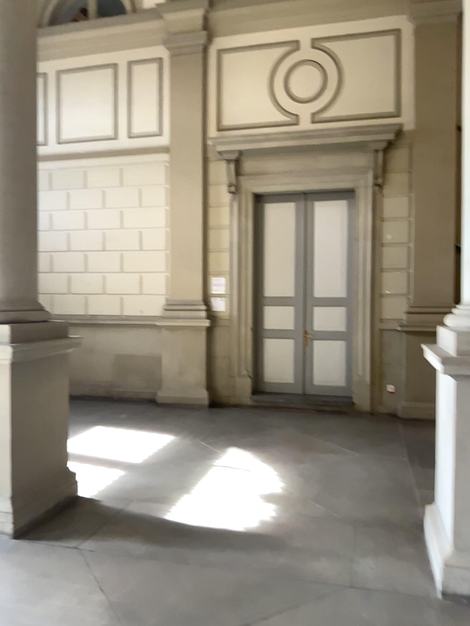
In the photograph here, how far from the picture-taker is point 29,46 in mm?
3912

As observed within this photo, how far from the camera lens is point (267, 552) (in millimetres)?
3355

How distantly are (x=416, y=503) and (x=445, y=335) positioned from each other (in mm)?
1937

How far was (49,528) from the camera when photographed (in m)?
3.69

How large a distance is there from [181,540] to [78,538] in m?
0.70

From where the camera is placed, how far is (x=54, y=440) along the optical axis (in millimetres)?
4109

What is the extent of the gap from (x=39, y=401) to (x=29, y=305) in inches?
28.3

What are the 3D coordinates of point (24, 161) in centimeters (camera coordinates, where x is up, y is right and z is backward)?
(108, -156, -388)

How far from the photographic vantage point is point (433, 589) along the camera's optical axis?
292cm

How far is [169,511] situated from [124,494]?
52cm

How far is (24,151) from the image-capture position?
12.7 feet

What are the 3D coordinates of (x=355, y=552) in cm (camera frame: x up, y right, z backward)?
(-159, 78, -336)

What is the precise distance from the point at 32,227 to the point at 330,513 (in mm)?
3123

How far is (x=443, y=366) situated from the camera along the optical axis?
289 centimetres

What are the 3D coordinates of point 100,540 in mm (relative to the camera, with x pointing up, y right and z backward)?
(-1577, -898, -3510)

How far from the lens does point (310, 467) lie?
16.2 feet

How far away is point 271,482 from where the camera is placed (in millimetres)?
4609
